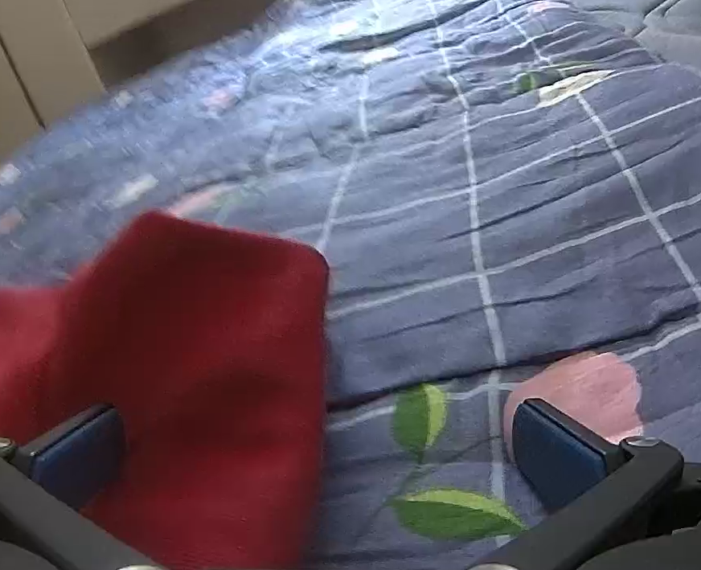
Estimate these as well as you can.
In terms of distance from the camera, does point 195,67 exceed point 162,102?

Yep.

In terms of distance from the camera, does point 506,231 exceed point 619,436?

Yep.

In terms of distance from the camera, does point 62,134 exceed point 66,43?

Nope.

the depth at point 209,158? Use inches.

17.7

